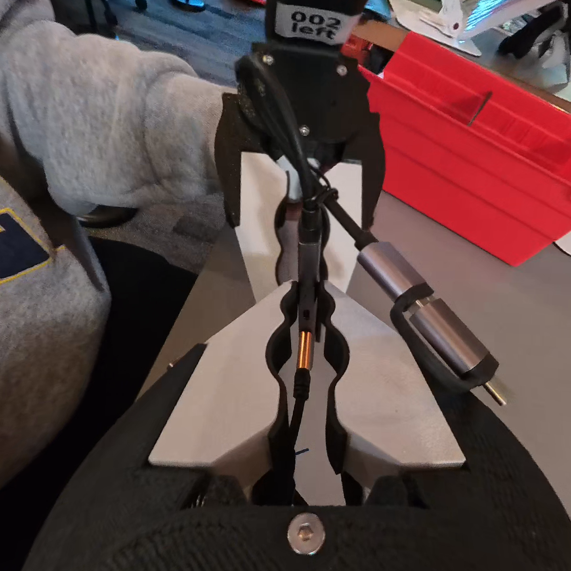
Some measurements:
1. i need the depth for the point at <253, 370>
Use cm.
8.6 centimeters
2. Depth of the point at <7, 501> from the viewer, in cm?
23.4 centimeters
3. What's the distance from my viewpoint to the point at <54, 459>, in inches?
10.3 inches
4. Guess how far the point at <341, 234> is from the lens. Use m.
0.176 meters
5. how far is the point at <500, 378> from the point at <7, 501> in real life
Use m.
0.392 meters
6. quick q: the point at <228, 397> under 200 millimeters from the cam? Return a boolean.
true
